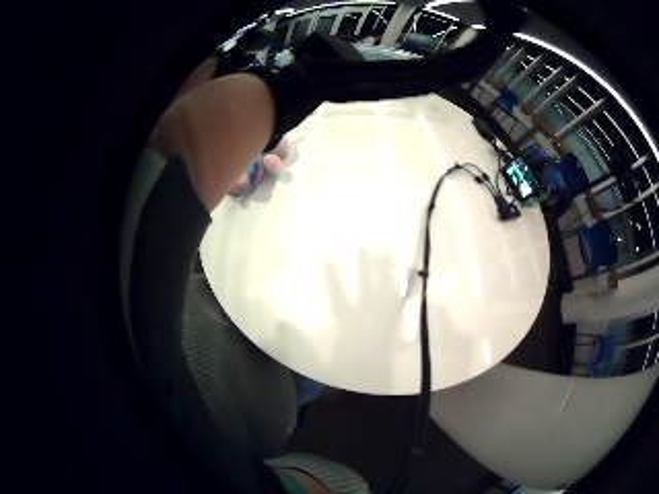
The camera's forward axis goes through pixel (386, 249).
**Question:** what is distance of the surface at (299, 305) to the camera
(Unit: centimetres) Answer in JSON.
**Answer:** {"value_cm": 19.3}

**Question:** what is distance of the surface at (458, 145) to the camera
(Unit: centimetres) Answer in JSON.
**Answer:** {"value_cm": 38.9}

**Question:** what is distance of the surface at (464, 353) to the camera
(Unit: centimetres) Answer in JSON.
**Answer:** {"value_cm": 21.4}

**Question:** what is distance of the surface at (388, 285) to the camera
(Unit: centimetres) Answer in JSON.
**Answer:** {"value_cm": 22.6}

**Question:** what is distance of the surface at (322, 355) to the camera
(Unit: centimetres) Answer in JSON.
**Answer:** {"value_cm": 17.8}

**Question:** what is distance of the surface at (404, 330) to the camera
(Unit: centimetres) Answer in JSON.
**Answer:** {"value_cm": 21.0}

